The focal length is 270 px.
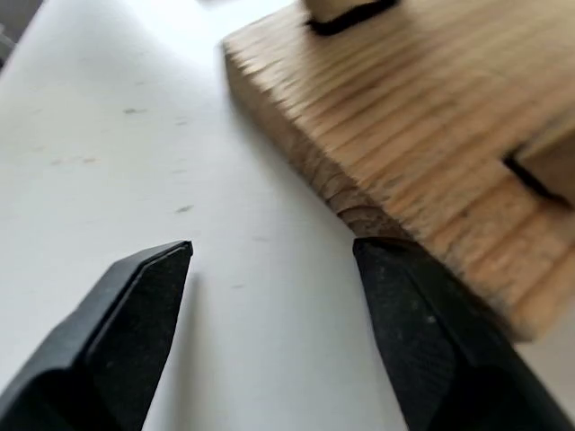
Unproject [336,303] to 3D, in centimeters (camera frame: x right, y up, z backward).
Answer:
(1.9, -2.6, -9.6)

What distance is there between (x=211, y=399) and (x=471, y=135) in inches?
4.73

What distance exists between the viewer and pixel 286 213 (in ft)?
0.372

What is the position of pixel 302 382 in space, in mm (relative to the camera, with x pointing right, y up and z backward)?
(6, -48, -87)

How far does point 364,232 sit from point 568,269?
0.181ft

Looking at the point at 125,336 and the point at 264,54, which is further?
the point at 264,54

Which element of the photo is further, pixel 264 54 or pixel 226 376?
pixel 264 54

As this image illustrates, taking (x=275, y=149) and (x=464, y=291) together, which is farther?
(x=275, y=149)

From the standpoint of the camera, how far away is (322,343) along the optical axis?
0.298 ft

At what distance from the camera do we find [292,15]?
12.6 cm

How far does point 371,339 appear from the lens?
0.090 metres

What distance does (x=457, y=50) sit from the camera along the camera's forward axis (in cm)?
10.7

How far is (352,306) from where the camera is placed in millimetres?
95

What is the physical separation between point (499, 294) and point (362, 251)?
0.123ft

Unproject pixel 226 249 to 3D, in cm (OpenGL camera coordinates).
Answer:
(-2.2, -0.7, -10.8)

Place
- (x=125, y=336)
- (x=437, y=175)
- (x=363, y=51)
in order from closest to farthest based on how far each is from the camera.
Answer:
(x=125, y=336) → (x=437, y=175) → (x=363, y=51)

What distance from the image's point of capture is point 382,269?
81 millimetres

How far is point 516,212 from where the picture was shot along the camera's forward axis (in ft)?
0.256

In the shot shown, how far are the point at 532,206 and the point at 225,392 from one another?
108 mm

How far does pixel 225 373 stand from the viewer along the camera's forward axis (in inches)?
3.51

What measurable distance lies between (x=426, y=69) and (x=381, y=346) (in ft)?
0.336

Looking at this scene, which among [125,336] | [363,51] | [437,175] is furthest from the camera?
[363,51]
